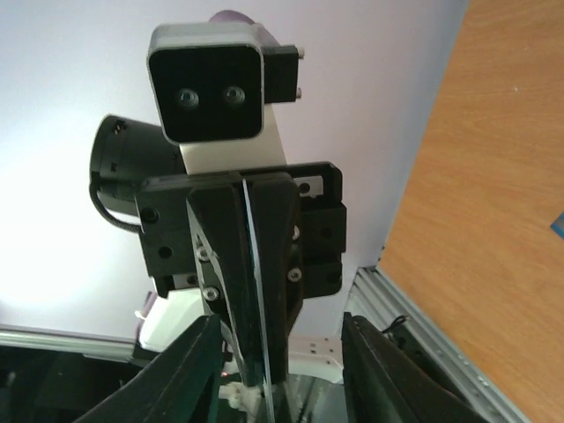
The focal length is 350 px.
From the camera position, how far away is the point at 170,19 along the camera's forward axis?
0.637 metres

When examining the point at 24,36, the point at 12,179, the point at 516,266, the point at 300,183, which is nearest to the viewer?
the point at 300,183

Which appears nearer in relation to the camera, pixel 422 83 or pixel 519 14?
pixel 519 14

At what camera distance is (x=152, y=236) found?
169mm

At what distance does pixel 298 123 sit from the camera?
74.9cm

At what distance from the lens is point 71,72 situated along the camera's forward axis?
637mm

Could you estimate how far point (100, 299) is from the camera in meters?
0.791

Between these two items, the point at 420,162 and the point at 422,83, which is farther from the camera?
the point at 422,83

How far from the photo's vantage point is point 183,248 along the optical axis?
6.94 inches

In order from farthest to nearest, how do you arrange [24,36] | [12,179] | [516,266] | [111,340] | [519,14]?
[111,340]
[12,179]
[24,36]
[519,14]
[516,266]

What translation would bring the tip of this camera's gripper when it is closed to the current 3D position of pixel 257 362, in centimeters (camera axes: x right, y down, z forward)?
(-0.7, 1.1, 0.5)

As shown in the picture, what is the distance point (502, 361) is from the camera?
450mm

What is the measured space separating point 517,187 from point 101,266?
2.617 feet

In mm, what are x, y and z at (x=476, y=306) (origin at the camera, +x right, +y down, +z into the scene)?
(292, 144, 509)

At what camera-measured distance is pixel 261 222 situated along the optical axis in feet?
0.437

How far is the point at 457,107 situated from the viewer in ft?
2.075

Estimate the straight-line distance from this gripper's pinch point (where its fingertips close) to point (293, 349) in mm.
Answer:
446

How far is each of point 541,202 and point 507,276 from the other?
107 mm

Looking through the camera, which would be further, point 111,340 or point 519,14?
point 111,340

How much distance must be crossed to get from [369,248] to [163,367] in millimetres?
833

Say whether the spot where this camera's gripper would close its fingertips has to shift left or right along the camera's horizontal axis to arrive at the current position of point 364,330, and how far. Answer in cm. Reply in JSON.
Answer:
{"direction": "right", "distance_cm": 2.1}

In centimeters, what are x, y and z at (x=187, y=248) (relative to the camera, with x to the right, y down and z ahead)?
(-4.7, 2.0, 17.7)

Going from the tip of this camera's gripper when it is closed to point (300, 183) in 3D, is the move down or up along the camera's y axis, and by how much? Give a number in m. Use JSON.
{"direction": "up", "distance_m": 0.047}

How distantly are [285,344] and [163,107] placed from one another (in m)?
0.100

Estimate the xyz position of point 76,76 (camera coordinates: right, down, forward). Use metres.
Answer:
(-0.380, -0.248, 0.640)

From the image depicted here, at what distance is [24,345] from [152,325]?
60.2cm

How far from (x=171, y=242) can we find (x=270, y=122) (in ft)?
0.252
